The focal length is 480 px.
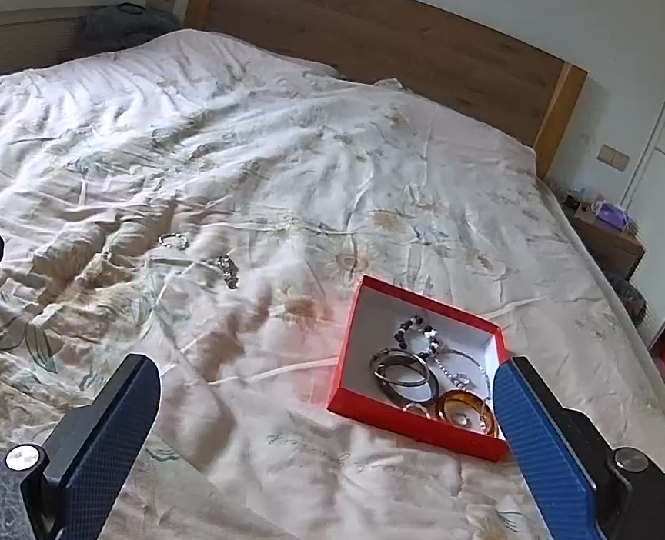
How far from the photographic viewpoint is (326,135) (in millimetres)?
1253

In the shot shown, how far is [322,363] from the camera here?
0.529 meters

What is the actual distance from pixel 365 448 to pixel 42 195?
535mm

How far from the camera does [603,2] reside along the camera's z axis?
5.492ft

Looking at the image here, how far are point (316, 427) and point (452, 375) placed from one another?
20.5 cm

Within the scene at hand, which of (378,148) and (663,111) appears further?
(663,111)

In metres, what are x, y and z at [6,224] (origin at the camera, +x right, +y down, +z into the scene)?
(-0.418, -0.051, 0.504)

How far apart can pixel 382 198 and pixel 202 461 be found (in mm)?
705

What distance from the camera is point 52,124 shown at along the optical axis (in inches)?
31.73

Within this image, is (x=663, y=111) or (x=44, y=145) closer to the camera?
(x=44, y=145)

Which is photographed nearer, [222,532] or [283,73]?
[222,532]

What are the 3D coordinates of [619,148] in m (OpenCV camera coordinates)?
(1.426, -0.574, 1.982)

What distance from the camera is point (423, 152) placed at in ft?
4.758

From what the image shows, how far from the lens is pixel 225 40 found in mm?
1660

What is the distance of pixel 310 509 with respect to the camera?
0.360m

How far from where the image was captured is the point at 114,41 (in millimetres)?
1797

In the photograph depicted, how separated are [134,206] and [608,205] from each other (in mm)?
2044

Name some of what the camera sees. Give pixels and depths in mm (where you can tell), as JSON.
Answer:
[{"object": "red box", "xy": [350, 362]}, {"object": "floral bedspread", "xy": [238, 516], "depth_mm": 334}, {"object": "amber bangle", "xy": [462, 412]}]
